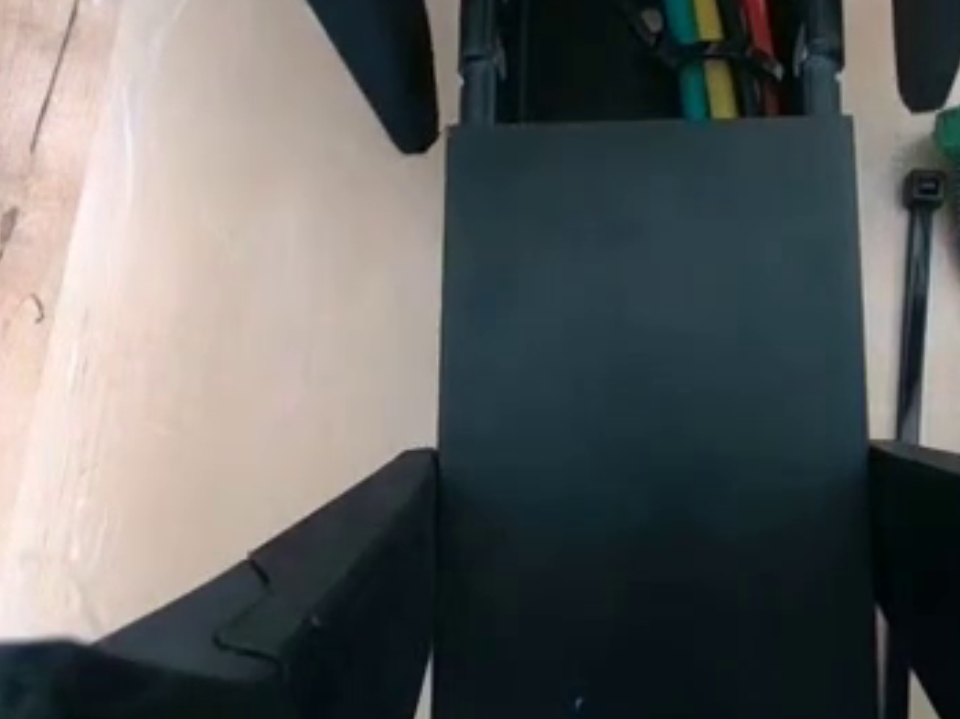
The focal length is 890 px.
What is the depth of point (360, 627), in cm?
7.1
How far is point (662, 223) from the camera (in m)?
0.102
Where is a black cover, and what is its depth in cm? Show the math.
Location: (656, 632)
Endpoints: (442, 467), (864, 463)
Size in the image = sqrt((864 - 442)**2 + (467 - 463)**2) = 422 px
True size ~ 4.7 cm
Distance from the camera = focal length * true size / size in the image = 890 * 4.7 / 422 = 9.9 cm
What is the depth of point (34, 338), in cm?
15.6
